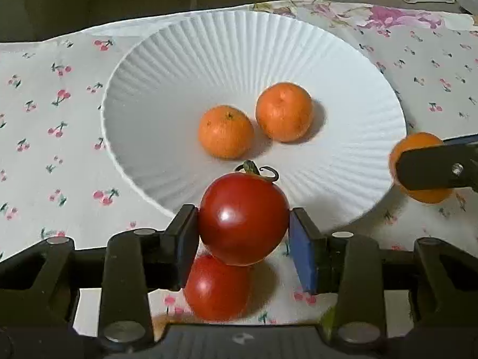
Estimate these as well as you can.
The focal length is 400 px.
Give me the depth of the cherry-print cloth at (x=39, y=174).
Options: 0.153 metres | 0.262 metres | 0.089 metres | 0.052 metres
0.262 metres
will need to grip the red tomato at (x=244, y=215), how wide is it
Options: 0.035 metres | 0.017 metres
0.035 metres
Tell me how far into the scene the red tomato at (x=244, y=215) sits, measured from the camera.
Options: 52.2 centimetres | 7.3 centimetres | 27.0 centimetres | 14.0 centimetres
14.0 centimetres
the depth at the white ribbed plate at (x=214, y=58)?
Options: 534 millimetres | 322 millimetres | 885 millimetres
322 millimetres
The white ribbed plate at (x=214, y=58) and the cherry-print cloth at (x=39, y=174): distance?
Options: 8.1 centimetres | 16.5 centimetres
16.5 centimetres
